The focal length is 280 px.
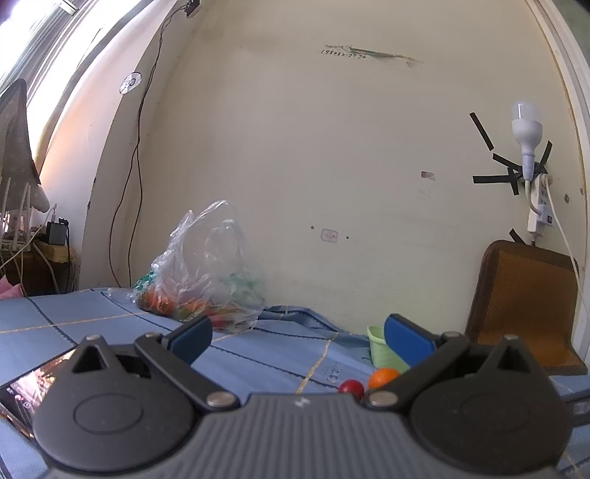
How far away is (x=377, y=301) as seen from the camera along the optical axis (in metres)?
0.558

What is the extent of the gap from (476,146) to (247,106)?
1.889ft

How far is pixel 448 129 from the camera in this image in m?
0.538

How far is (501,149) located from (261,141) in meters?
0.599

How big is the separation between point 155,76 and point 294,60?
419 mm

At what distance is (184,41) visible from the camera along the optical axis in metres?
0.649

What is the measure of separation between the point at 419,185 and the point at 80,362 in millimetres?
615

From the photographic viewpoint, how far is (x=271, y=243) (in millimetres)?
599

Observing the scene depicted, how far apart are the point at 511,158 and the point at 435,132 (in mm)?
219

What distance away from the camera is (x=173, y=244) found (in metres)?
0.470

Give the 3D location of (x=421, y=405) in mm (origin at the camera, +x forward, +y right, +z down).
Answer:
(54, 29, 36)

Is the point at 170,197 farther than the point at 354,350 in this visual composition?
Yes

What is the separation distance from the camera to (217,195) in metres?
0.624

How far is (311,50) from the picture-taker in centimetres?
59.6

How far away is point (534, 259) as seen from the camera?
46.2cm

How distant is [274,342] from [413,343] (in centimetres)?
36.3

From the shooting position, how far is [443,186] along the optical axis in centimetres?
54.0

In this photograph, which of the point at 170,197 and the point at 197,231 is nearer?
the point at 197,231

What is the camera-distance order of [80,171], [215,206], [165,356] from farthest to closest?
1. [80,171]
2. [215,206]
3. [165,356]

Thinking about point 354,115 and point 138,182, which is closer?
point 354,115

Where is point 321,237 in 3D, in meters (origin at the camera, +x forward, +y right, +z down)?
(0.582, 0.040, -0.035)

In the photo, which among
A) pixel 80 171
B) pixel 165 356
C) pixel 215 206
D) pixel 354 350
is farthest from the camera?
pixel 80 171

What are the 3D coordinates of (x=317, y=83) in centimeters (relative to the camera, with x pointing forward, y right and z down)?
(59.2, 3.7, -42.4)
